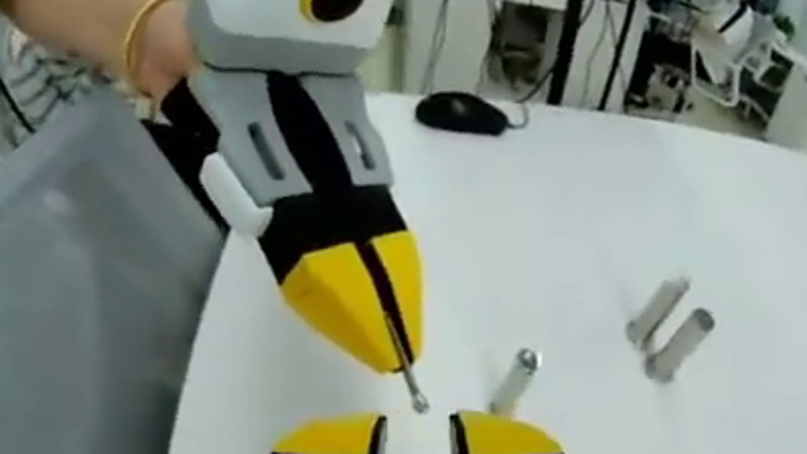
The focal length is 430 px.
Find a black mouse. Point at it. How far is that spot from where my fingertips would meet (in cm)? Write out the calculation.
Where the fingertips would meet: pixel (417, 421), depth ≈ 12.5 cm
Black mouse: pixel (449, 110), depth ≈ 48.4 cm
Forward = object depth − fingertip depth = 48.4 − 12.5 = 35.9 cm
Right of the fingertips ≈ 4.7 cm
Down from the fingertips ≈ -19.5 cm
Total distance = √(forward² + right² + down²) = √(35.9² + 4.7² + (-19.5)²) = 41.1 cm
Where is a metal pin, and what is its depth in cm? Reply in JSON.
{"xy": [674, 288], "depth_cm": 24.4}
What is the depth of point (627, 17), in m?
1.58
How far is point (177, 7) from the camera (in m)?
0.18
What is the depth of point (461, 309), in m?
0.30
